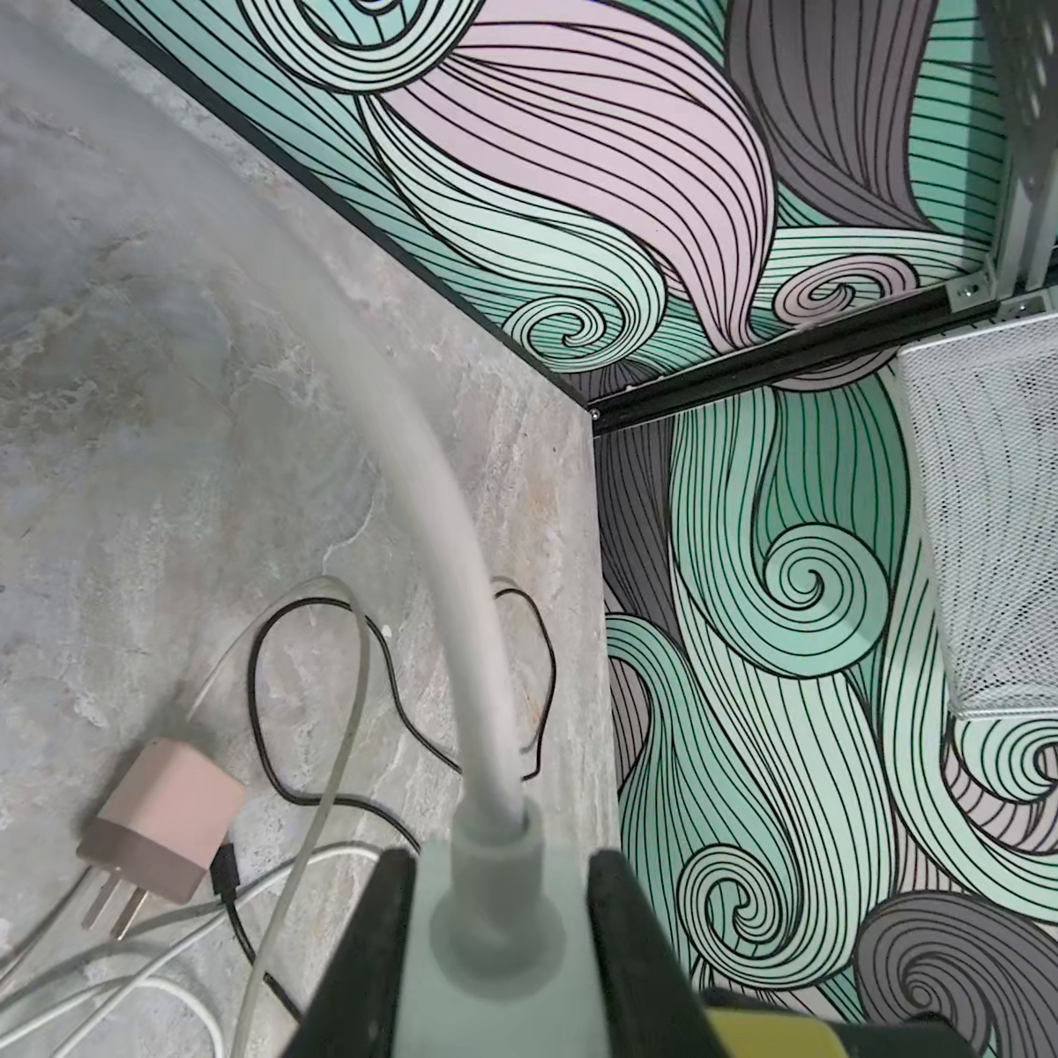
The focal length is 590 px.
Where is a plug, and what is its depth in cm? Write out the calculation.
Position in the image: (155, 831)
Endpoints: (101, 808), (199, 882)
Apparent size = sqrt((199 - 101)**2 + (882 - 808)**2) = 123 px
True size ~ 4.6 cm
Depth = focal length * true size / apparent size = 590 * 4.6 / 123 = 22.1 cm
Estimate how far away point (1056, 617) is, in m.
0.444
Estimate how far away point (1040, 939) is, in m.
0.454
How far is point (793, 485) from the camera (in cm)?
60.7
